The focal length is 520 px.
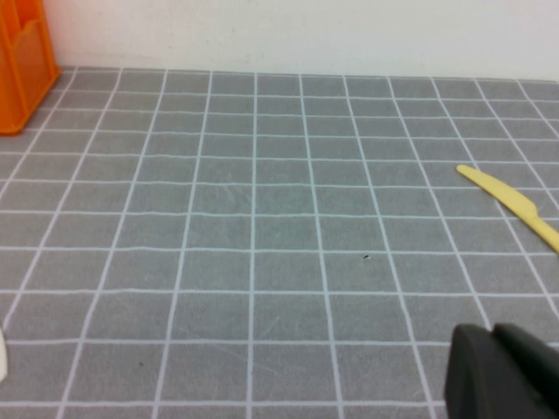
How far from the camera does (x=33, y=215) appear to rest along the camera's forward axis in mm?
390

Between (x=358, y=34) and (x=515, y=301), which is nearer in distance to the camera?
(x=515, y=301)

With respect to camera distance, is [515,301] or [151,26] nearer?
[515,301]

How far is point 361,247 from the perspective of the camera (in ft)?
1.229

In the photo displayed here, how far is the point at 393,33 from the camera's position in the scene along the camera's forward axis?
1.823ft

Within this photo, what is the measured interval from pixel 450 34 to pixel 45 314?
47.4 centimetres

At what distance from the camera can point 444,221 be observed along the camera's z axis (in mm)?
400

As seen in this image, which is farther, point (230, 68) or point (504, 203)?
point (230, 68)

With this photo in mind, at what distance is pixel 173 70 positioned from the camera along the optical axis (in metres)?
0.580

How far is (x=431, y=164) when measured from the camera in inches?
17.97

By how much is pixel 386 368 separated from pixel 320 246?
104mm

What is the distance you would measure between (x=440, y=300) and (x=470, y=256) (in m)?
0.052

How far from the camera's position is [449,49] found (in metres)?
0.567

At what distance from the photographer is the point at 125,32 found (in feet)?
1.824

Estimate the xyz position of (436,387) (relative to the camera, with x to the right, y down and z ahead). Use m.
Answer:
(0.089, 0.090, 0.291)

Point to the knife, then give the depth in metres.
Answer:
(511, 203), 0.417 metres

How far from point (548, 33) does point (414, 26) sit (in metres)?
0.142

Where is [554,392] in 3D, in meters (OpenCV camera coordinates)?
(0.044, 0.027, 0.084)
